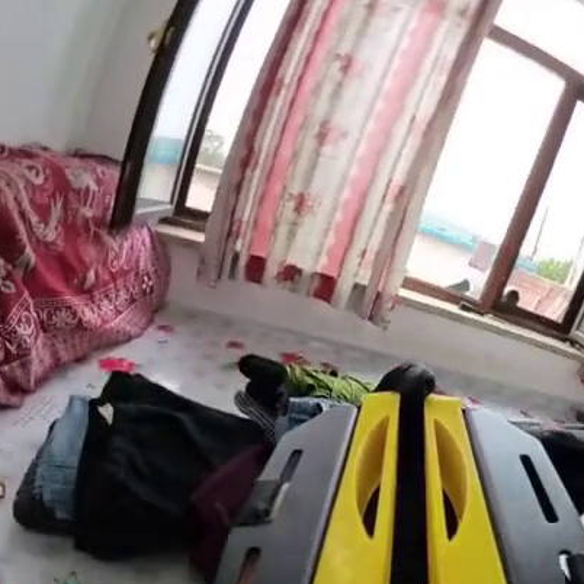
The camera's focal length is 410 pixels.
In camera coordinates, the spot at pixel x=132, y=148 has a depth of 1.73 meters.
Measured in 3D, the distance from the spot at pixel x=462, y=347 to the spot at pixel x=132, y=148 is 1.96 meters.
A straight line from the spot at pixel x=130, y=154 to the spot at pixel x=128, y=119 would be 0.43 meters long.
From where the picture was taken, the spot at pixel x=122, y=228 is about 1.85 meters away.
